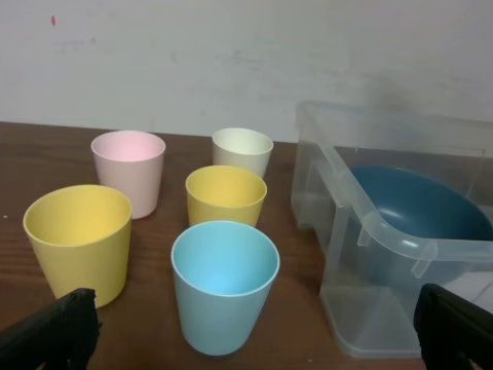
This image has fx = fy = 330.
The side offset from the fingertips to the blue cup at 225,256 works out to 0.020m to the left.
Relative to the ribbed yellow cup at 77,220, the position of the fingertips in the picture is lower.
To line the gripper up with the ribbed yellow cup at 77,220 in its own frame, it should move 0.151m to the left and 0.084m down.
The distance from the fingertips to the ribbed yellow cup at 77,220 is 0.248m.
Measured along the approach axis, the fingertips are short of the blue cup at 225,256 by 0.152m.
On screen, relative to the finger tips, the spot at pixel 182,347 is lower.
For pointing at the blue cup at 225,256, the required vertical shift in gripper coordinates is down.
